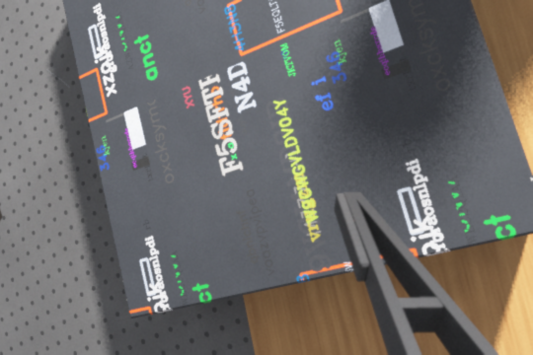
Do we move right or left to line up with the box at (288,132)?
Answer: Right
Along the approach axis only, how far from the fingertips to the box?
Answer: Roughly 6.6 cm
Would the gripper have to move left or right to meet the spot at (252,24)?
Answer: Right
With 18 cm more along my pointing direction, would I still be short of the spot at (96,202)?
Answer: Nope
